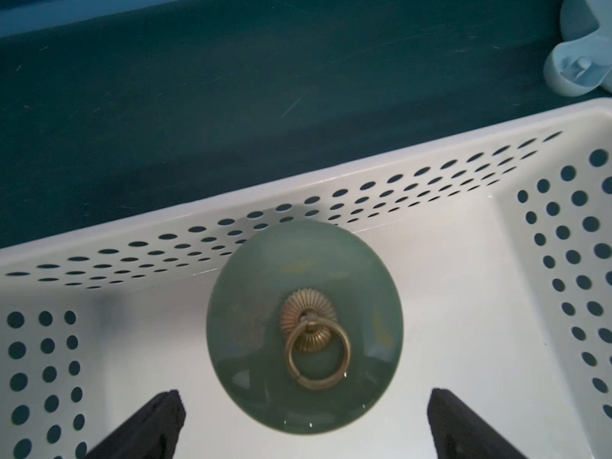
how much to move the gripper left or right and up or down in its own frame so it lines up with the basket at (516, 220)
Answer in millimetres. 149mm right, 22mm up
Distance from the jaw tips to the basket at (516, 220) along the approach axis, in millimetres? 108mm
